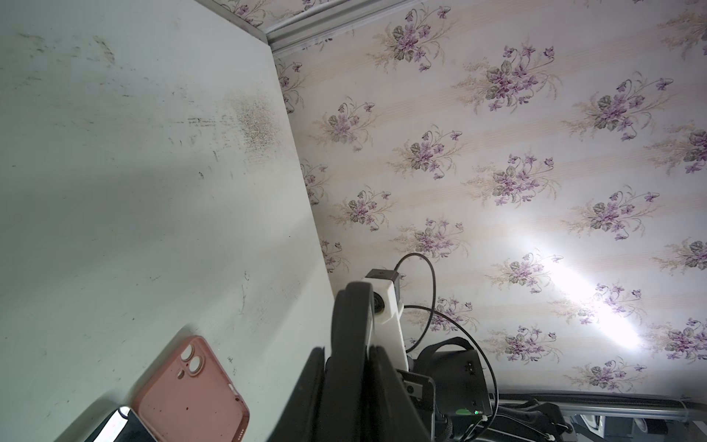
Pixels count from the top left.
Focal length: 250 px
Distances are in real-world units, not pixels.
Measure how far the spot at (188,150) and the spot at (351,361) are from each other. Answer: about 321 mm
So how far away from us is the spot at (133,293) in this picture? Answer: about 224 mm
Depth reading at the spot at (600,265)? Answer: about 616 mm
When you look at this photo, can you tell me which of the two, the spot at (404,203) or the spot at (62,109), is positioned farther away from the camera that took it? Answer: the spot at (404,203)
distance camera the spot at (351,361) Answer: about 73 mm
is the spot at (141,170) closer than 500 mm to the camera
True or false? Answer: true
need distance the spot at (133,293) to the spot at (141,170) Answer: about 111 mm
